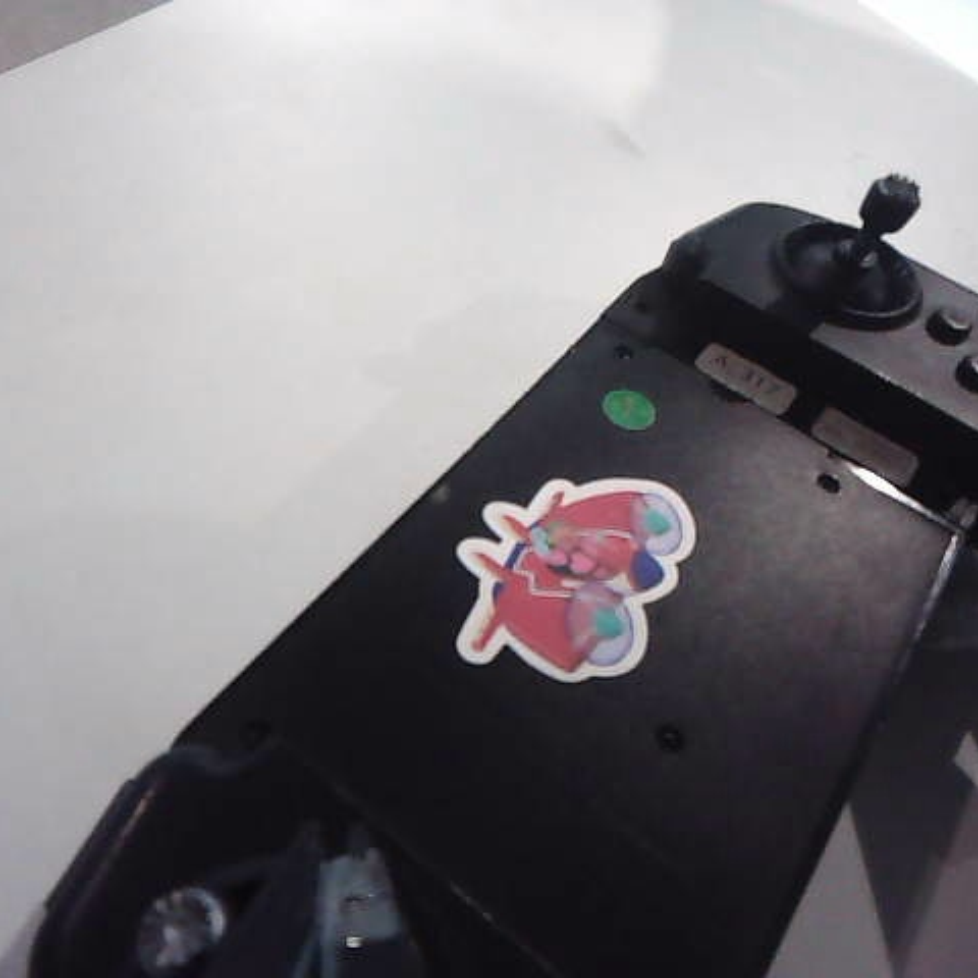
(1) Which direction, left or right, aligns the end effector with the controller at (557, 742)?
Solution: Right.
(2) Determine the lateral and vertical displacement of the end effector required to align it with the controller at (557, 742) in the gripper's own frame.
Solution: Right 0.029 m / down 0.020 m.
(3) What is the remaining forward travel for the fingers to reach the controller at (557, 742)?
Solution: Approximately 0.038 m.
